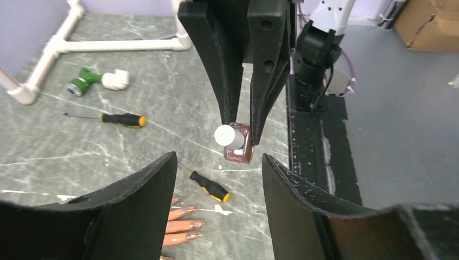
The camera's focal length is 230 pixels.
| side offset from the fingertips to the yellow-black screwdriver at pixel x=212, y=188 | left by 2 cm |
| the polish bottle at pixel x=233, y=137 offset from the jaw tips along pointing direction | 2 cm |
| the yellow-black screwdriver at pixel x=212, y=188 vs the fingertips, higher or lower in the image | lower |
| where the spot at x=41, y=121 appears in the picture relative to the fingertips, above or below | above |
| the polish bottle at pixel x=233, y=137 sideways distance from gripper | right by 1 cm |
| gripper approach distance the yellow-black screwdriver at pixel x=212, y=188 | 10 cm |
